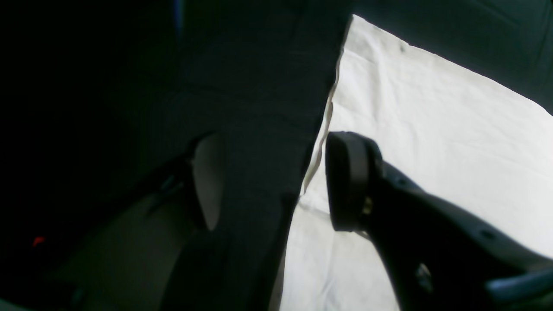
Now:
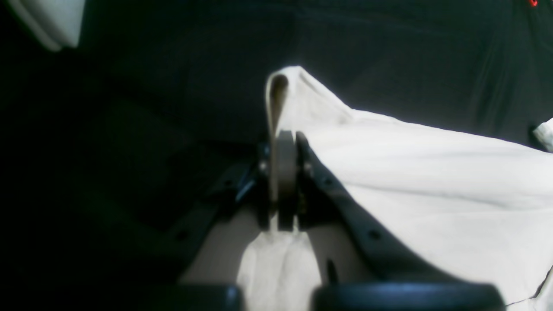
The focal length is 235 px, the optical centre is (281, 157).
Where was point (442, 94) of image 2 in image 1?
[500, 58]
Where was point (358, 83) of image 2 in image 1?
[429, 28]
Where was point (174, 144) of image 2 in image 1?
[289, 26]
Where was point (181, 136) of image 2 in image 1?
[295, 22]
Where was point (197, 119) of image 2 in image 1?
[308, 15]
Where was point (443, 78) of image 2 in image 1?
[503, 46]
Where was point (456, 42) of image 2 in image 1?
[519, 24]
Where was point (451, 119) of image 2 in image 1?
[505, 80]
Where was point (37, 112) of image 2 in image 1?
out of view
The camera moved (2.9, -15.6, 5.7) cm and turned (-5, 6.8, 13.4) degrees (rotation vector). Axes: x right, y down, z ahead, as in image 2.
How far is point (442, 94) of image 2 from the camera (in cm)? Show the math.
Same point in image 1: (500, 58)
Lens distortion: small
With the camera's turn undone = (500, 58) rotated by (5, -6.8, -13.4) degrees = (433, 0)
Disparity in y = 0 - 94 = -94 px
Pixels from centre = 0 - 157 = -157 px
Depth = (focal length * move down - pixels from centre * move ahead) / disparity = (235 * (-15.6) - (-157) * 5.7) / (-94) = (-3666 - (-894.9)) / (-94) = -2771.1 / (-94) = 29.5 cm
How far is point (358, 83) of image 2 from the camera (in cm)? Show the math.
Same point in image 1: (429, 28)
Lens distortion: small
With the camera's turn undone = (429, 28) rotated by (5, -6.8, -13.4) degrees = (365, -20)
Disparity in y = -20 - 83 = -103 px
Pixels from centre = -20 - 157 = -177 px
Depth = (focal length * move down - pixels from centre * move ahead) / disparity = (235 * (-15.6) - (-177) * 5.7) / (-103) = (-3666 - (-1008.9)) / (-103) = -2657.1 / (-103) = 25.8 cm
